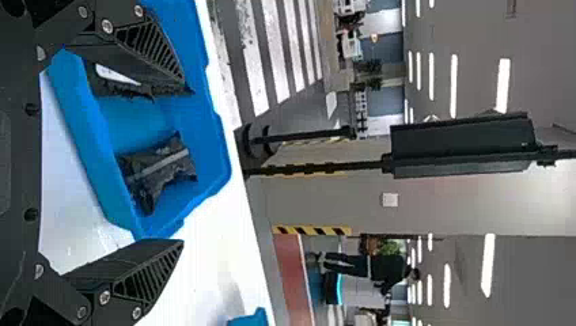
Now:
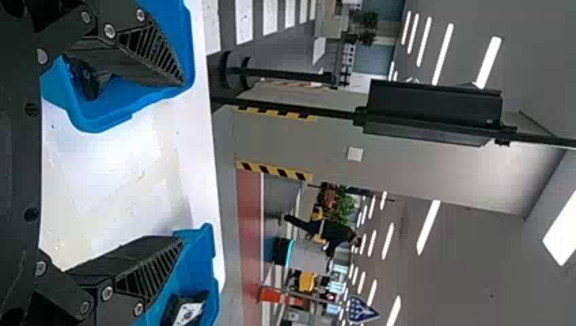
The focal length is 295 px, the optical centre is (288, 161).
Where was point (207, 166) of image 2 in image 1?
[250, 246]
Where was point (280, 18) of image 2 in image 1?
[290, 84]
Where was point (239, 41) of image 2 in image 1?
[257, 113]
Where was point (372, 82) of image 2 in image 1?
[392, 127]
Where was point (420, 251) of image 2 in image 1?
[488, 293]
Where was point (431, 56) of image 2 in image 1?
[442, 88]
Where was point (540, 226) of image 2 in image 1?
out of view
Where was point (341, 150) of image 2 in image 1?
[375, 198]
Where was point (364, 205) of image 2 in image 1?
[411, 249]
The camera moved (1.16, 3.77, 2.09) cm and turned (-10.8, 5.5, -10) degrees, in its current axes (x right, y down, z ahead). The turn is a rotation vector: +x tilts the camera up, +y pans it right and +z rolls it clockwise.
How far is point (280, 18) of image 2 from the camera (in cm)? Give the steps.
Match in image 1: (290, 84)
Lens distortion: small
Corrected for the turn = (290, 84) rotated by (10.8, -5.5, 10) degrees = (280, 20)
Disparity in y = 20 − 18 = 2 px, too small to triangulate
Depth by eye ≈ 372.6 cm
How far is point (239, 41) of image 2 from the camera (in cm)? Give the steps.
Match in image 1: (257, 113)
Lens distortion: small
Corrected for the turn = (257, 113) rotated by (10.8, -5.5, 10) degrees = (240, 45)
Disparity in y = 45 − 41 = 4 px, too small to triangulate
Depth by eye ≈ 264.5 cm
